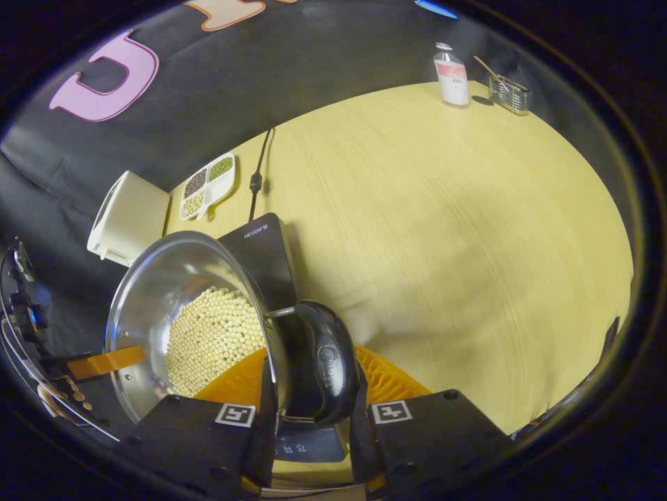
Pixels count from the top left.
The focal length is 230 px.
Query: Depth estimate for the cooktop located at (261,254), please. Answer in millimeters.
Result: 234 millimeters
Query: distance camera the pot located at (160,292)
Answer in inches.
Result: 9 inches
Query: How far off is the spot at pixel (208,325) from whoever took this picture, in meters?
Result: 0.20 meters
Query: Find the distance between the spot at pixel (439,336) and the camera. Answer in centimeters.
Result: 20 centimeters
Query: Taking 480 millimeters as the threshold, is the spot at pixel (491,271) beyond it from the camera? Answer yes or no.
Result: No
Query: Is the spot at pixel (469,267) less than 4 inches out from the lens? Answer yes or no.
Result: No
